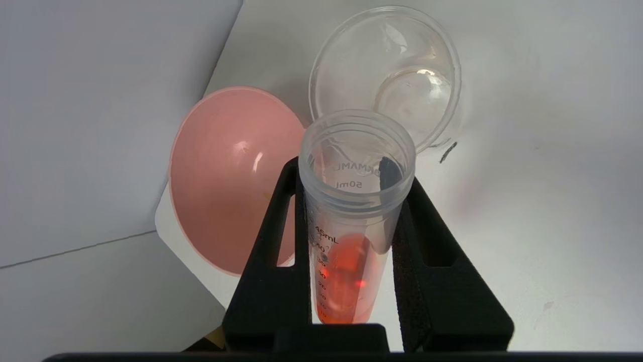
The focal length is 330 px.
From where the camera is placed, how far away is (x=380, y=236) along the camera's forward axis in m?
0.101

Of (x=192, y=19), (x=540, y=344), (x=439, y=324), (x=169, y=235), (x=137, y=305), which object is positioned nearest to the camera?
(x=439, y=324)

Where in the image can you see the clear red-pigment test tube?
(351, 226)

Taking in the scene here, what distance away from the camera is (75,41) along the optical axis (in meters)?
0.235

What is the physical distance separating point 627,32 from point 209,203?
33.6 centimetres

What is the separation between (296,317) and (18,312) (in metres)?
0.428

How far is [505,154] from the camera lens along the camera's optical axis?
0.789 ft

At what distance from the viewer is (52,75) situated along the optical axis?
9.32 inches

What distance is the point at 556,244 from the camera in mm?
230

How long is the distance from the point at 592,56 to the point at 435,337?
0.245 metres

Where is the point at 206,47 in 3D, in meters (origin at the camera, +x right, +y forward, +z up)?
(-0.113, 0.324, 0.132)

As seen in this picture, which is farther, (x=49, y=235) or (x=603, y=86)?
(x=49, y=235)

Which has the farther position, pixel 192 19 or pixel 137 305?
pixel 137 305

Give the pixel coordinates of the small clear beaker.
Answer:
[386,76]

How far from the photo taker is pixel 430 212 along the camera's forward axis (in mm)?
93

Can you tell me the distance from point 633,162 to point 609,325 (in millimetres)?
112

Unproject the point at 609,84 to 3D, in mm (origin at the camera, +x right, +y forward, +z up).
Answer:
(190, 210, 61)

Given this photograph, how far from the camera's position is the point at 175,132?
1.181 feet

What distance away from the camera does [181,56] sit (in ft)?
1.013
